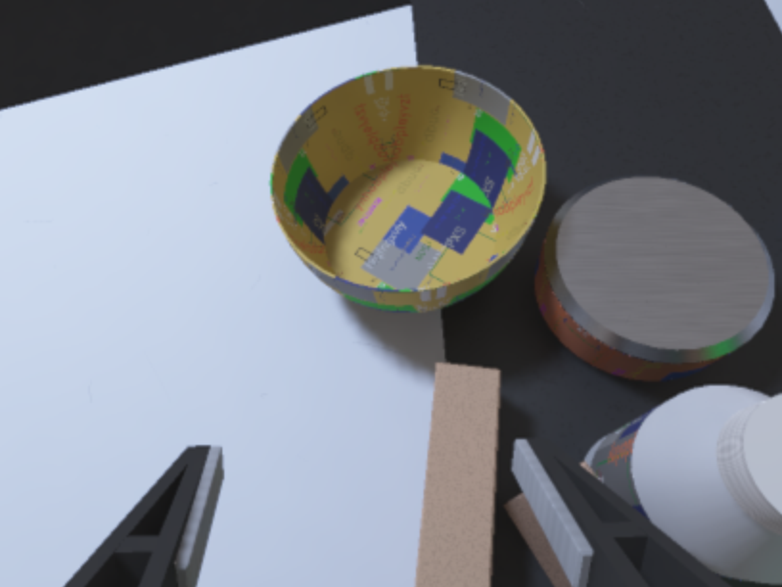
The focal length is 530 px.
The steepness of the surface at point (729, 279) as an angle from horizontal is 0°.
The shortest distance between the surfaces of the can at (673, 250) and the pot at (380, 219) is 9 millimeters.
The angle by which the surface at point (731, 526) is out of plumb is 28°.
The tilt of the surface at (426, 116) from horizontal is 75°.
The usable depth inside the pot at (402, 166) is 52 millimeters.
